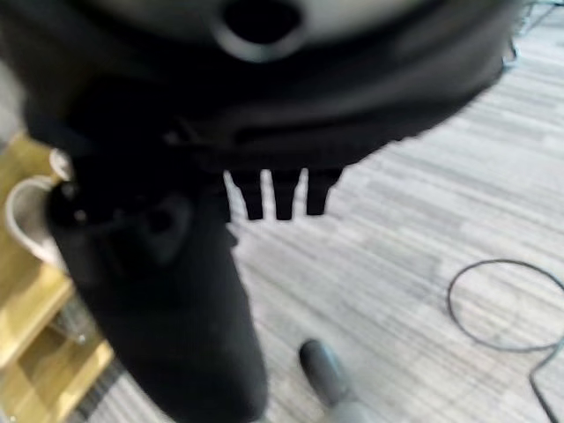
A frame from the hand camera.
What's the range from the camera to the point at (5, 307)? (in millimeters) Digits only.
388

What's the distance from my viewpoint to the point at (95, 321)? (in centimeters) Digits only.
7.1

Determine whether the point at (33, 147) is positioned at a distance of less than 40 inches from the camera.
Yes

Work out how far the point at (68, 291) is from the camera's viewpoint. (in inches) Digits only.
14.4

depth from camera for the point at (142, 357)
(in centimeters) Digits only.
7.6

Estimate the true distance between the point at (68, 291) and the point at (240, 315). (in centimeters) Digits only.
39.8

